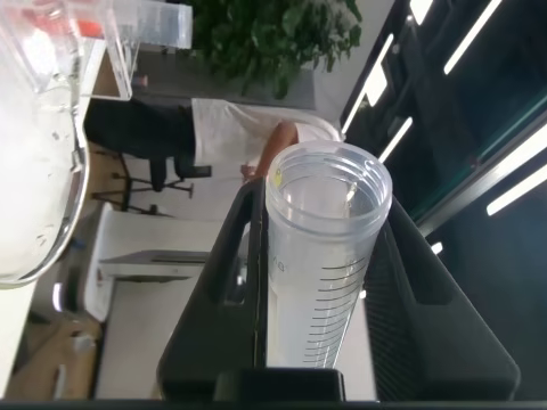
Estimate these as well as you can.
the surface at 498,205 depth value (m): 3.48
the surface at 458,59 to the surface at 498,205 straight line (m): 1.68
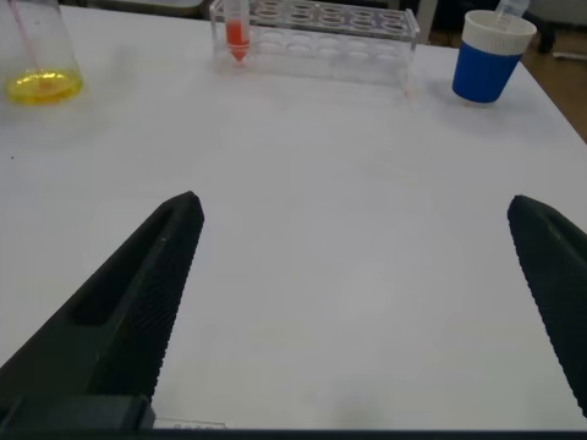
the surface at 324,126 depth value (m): 0.42
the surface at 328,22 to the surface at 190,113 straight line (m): 0.20
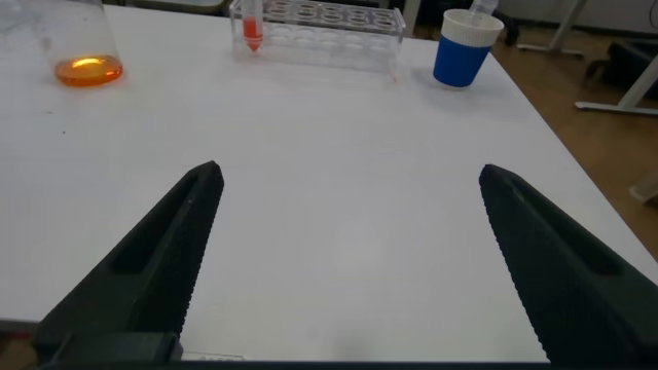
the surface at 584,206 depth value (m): 0.33
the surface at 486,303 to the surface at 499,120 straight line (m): 0.28
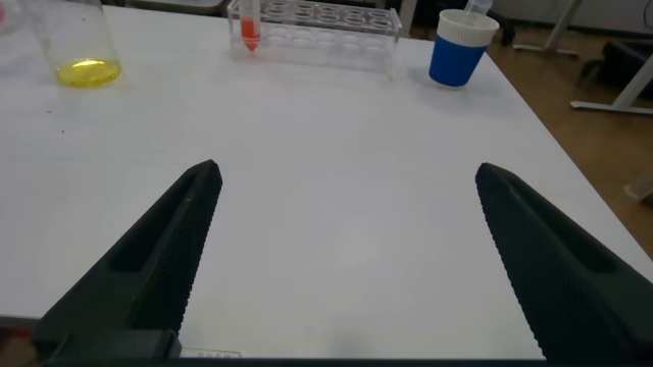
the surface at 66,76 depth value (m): 0.39
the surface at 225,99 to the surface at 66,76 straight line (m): 0.19
